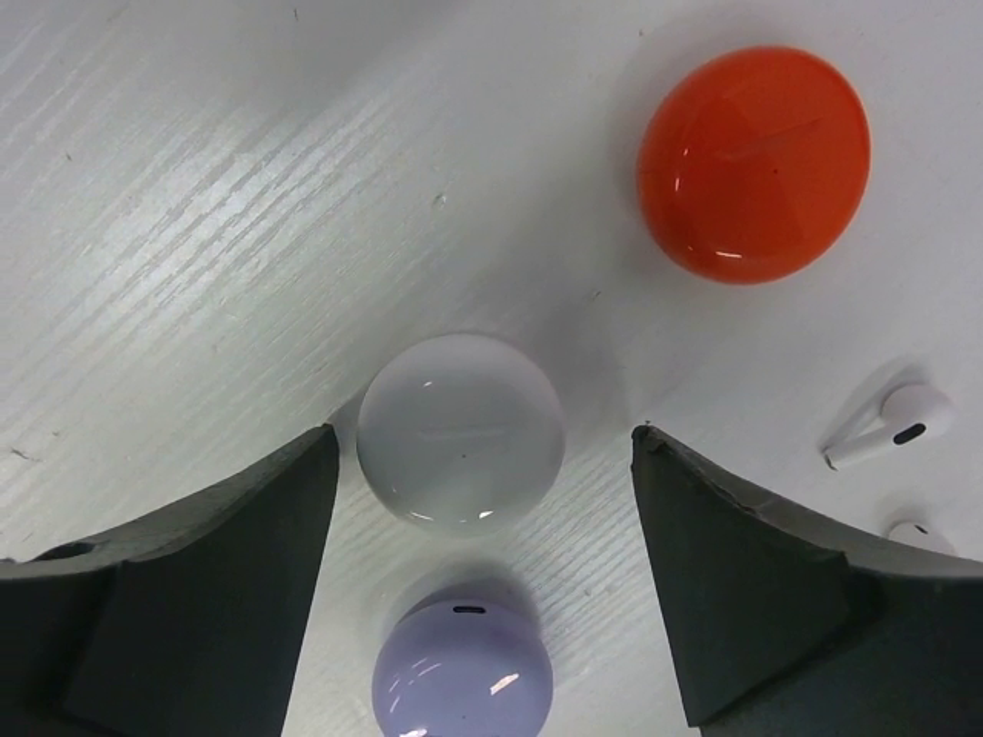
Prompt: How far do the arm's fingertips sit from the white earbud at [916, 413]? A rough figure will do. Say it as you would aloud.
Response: One hundred ten millimetres

